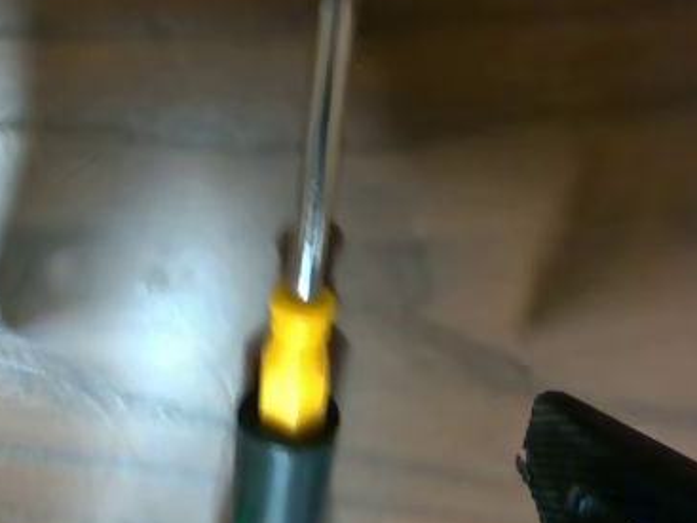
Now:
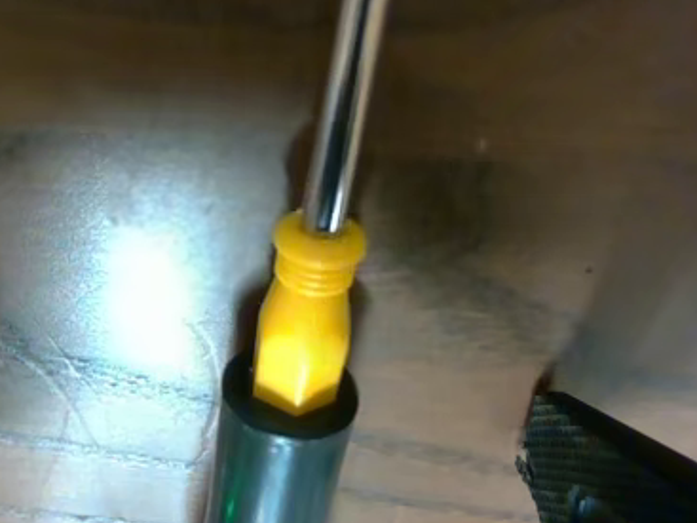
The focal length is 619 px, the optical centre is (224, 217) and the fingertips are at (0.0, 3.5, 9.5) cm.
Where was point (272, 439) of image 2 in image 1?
[273, 453]
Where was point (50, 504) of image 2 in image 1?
[103, 512]
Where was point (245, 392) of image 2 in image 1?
[253, 418]
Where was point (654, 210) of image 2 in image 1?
[557, 273]
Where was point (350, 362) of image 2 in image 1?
[335, 393]
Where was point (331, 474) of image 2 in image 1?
[323, 483]
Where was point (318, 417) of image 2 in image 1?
[309, 436]
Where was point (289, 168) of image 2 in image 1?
[280, 249]
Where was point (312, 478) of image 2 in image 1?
[307, 486]
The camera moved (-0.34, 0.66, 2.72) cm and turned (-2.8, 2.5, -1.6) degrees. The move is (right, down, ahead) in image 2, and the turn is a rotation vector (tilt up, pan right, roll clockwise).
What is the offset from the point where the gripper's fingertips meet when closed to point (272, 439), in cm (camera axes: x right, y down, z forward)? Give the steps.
Same point in image 1: (273, 453)
Lens distortion: small
Without the rotation = (273, 453) rotated by (2.8, -2.5, 1.6) degrees = (239, 419)
Parallax in x = 239 - 272 = -33 px
Pixels from centre = 239 - 224 = 15 px
Depth = (focal length * move right - pixels from centre * move ahead) / parallax = (619 * (-0.34) - 15 * 2.72) / (-33) = (-210.46 - 40.8) / (-33) = -251.26 / (-33) = 7.6 cm
Right of the camera = (x - centre x) * depth / focal length = (272 - 224) * 7.6 / 619 = 0.6 cm
Down from the camera = (y - centre y) * depth / focal length = (439 - 217) * 7.6 / 619 = 2.7 cm
Offset = (right, down, depth) - fingertips = (0.6, 2.7, 7.6) - (0.0, 3.5, 9.5) = (0.6, -0.8, -1.9) cm
Is that point where the fingertips would close? maybe
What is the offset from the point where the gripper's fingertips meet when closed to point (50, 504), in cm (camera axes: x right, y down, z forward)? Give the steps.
Same point in image 1: (103, 512)
Lens distortion: small
Without the rotation = (103, 512) rotated by (2.8, -2.5, 1.6) degrees = (70, 475)
Parallax in y = 475 - 504 = -29 px
Pixels from centre = 475 - 217 = 258 px
Depth = (focal length * move down - pixels from centre * move ahead) / parallax = (619 * 0.66 - 258 * 2.72) / (-29) = (408.54 - 701.76) / (-29) = -293.22 / (-29) = 10.1 cm
Right of the camera = (x - centre x) * depth / focal length = (50 - 224) * 10.1 / 619 = -2.8 cm
Down from the camera = (y - centre y) * depth / focal length = (504 - 217) * 10.1 / 619 = 4.7 cm
Offset = (right, down, depth) - fingertips = (-2.8, 4.7, 10.1) - (0.0, 3.5, 9.5) = (-2.8, 1.2, 0.6) cm
Is that point where the fingertips would close? maybe
